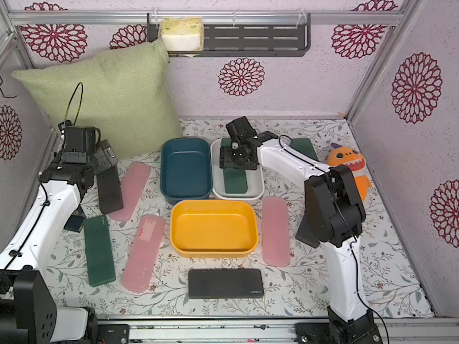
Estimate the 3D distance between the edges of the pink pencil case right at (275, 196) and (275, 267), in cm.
22.4
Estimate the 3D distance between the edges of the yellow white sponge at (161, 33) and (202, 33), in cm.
12.2
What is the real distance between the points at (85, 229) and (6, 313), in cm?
48.7
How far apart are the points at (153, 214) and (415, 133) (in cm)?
82.9
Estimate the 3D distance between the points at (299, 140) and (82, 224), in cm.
80.9
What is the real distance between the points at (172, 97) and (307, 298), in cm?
80.1
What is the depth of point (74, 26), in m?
0.987
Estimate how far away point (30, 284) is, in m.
0.406
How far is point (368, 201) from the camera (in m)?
1.002
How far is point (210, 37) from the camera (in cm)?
94.9
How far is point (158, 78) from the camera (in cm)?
88.5
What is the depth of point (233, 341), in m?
0.766
